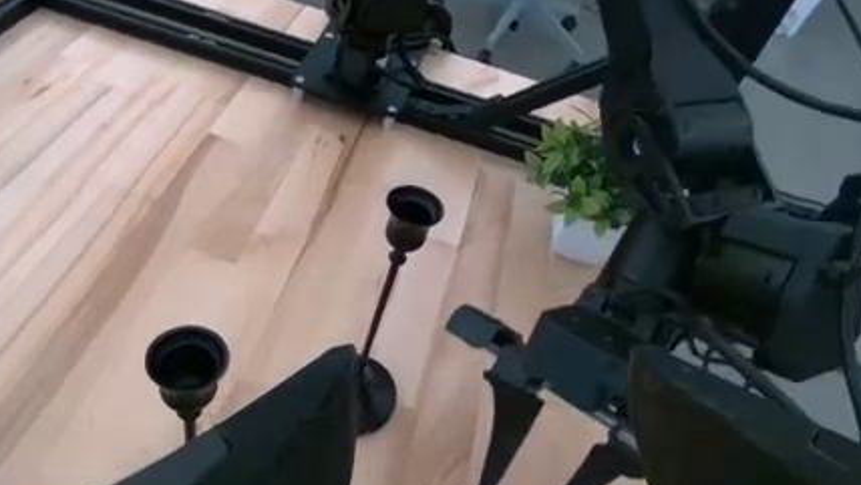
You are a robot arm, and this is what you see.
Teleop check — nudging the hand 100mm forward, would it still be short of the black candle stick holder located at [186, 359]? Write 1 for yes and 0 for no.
1
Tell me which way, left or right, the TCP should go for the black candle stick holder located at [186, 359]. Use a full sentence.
Measured against the claw, the black candle stick holder located at [186, 359] lies left.
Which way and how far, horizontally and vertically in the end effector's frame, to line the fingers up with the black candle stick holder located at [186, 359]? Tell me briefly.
You'd move 118mm left and 75mm down.
